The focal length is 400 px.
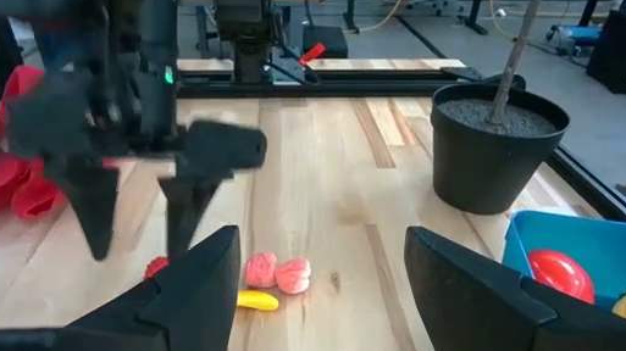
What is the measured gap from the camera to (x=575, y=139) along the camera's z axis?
2.283m

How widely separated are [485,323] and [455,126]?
303mm

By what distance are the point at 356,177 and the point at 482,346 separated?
14.66 inches

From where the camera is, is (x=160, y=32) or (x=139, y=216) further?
(x=139, y=216)

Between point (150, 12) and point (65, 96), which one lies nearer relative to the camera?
point (65, 96)

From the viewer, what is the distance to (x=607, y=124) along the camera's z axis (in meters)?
2.430

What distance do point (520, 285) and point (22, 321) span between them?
13.01 inches

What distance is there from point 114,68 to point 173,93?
5.3 cm

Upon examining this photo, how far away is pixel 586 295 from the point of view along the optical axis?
0.273 meters

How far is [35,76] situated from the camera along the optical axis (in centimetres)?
35.7

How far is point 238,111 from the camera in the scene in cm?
57.0

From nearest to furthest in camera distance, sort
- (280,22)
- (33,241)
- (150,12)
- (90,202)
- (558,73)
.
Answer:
(150,12) → (90,202) → (33,241) → (280,22) → (558,73)

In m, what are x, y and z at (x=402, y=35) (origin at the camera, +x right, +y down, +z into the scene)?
(0.816, -1.290, 3.698)

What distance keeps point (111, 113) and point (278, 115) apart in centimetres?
35.9

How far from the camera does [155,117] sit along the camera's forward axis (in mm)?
255

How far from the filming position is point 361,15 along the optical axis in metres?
4.159

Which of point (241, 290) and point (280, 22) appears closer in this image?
point (241, 290)

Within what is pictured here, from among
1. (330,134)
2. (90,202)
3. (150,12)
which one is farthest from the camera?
(330,134)

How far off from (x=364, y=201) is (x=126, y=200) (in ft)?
0.795

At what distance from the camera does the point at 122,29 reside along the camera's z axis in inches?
8.83

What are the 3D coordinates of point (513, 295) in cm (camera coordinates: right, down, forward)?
(3.4, 2.1, 6.9)

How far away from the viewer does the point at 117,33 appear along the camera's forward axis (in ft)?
0.730

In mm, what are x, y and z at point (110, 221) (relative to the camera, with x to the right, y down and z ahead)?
(-157, 35, 299)
